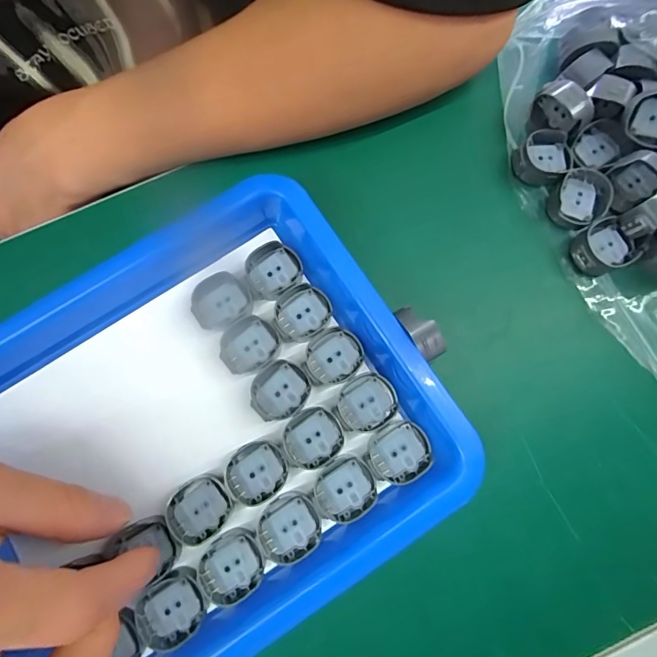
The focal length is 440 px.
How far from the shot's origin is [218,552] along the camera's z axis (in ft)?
0.640

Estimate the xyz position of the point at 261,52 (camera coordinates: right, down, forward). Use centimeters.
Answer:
(-3.1, -12.7, 19.7)

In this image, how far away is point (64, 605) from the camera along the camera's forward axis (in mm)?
133

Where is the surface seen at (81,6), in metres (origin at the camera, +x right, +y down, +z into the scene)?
(-0.126, -0.164, 0.213)

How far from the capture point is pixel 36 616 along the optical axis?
0.128m

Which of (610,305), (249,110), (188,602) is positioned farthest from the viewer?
(610,305)

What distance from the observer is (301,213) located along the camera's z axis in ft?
0.686

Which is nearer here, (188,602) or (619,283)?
(188,602)

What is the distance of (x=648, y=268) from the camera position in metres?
0.232

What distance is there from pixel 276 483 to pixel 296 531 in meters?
0.021

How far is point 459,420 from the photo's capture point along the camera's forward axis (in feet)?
0.637

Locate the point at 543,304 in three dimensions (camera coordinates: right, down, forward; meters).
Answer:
(0.107, -0.012, 0.228)

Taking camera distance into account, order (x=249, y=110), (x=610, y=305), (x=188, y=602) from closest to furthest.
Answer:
1. (x=188, y=602)
2. (x=249, y=110)
3. (x=610, y=305)

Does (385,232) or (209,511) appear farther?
(385,232)

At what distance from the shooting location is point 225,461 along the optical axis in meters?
0.208

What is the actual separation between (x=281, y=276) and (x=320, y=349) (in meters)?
0.041

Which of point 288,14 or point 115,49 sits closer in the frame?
point 288,14

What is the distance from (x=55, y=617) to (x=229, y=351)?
115 mm

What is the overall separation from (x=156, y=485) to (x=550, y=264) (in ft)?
0.735

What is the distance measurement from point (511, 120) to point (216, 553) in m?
0.265

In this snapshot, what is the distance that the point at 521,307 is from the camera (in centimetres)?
22.7

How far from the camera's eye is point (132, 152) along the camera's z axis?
0.218 m

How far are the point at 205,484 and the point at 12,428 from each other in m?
0.101
